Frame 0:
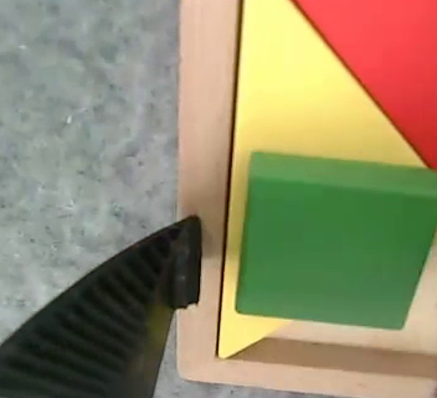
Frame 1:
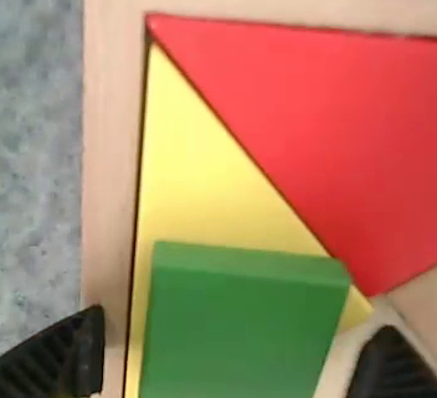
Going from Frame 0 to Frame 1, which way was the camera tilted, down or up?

up

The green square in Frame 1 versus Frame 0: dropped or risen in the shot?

dropped

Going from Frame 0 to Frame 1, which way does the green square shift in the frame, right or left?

left

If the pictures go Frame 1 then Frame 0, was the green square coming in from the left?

yes

